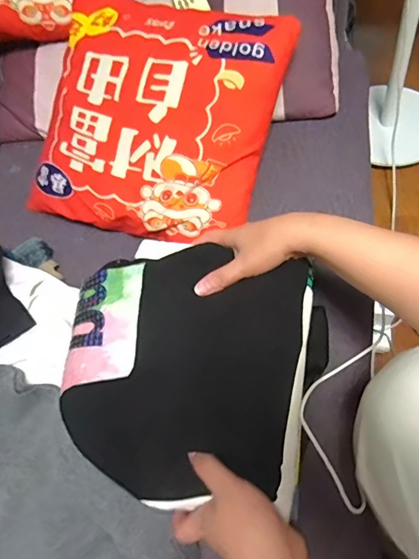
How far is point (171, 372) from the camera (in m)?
0.426
